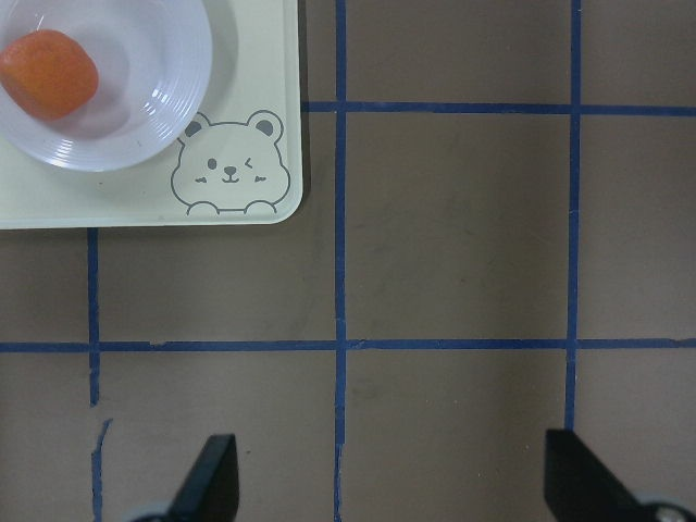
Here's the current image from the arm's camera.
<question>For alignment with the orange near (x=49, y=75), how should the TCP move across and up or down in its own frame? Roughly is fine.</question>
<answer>Left 11 in, then up 7 in.</answer>
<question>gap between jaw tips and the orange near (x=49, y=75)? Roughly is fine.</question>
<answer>~17 in.</answer>
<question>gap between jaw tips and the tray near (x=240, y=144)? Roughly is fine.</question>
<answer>~16 in.</answer>
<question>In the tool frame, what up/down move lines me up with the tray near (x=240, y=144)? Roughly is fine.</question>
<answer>Up 5 in.</answer>
